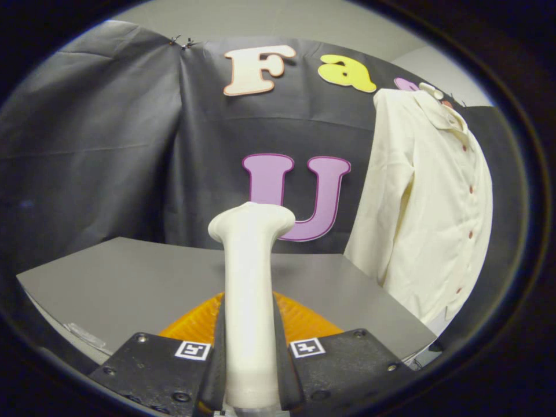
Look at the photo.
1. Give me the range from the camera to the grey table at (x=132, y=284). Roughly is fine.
I'd say 7 inches.
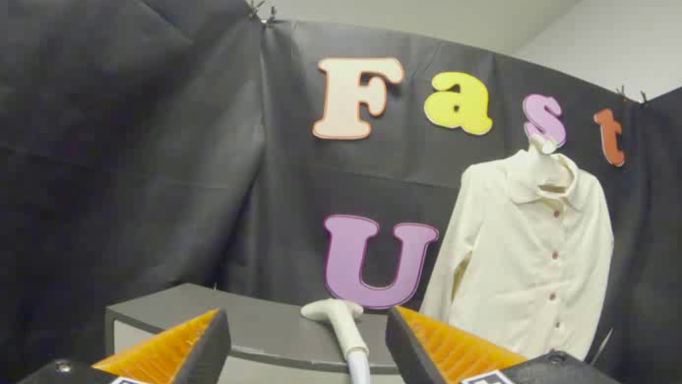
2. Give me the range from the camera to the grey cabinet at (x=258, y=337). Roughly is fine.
I'd say 15 inches.
